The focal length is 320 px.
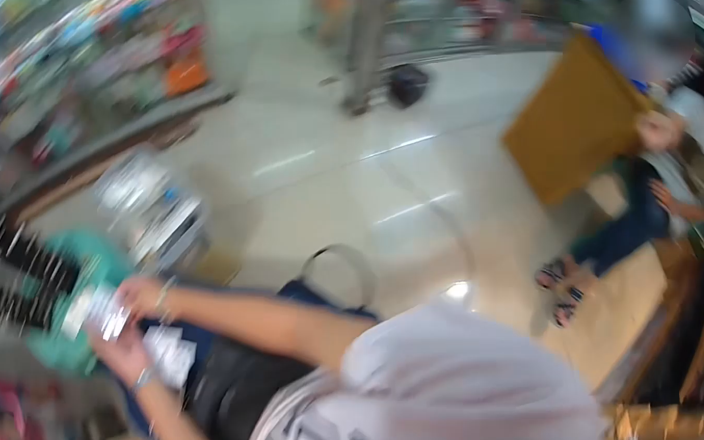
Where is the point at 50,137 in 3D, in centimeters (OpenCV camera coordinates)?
(-128.9, -39.4, 88.6)

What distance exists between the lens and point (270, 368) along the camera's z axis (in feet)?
1.097

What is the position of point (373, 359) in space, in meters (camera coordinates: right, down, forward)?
(0.017, 0.099, 0.214)

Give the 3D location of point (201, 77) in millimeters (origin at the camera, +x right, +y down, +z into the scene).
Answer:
(-654, -658, 1219)

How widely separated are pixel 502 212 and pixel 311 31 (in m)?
1.338

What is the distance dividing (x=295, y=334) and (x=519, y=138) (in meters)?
1.072

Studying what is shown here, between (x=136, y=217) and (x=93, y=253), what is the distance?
15.6cm

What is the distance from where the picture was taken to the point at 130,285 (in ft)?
1.423

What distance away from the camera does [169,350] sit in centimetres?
40.6

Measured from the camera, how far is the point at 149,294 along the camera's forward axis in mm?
429

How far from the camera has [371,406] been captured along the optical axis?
191 mm

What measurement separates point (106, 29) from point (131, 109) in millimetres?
384

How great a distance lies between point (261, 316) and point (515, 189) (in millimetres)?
1115

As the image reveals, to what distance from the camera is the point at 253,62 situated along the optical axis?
4.759ft

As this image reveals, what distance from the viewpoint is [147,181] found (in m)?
0.659

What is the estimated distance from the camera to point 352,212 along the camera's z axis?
4.019ft

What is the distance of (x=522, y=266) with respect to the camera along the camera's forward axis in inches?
43.15

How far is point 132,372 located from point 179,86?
119.1cm
